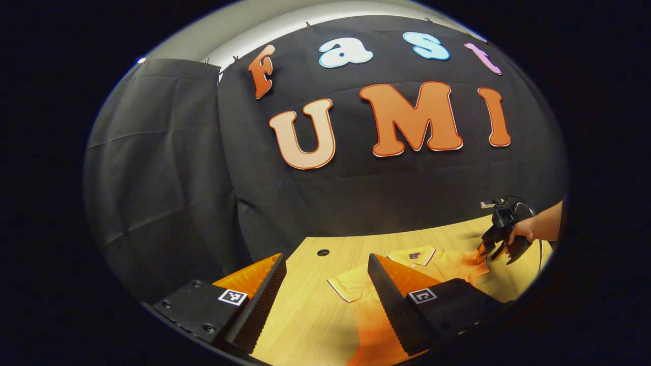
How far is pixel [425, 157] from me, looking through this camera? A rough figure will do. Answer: 54 centimeters
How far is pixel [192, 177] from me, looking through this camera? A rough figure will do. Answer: 54 centimeters
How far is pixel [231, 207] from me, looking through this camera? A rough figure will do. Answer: 72 centimeters
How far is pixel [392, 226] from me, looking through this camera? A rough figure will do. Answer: 70 centimeters
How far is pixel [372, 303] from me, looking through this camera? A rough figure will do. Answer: 32 centimeters
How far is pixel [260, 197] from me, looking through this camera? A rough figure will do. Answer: 77 centimeters
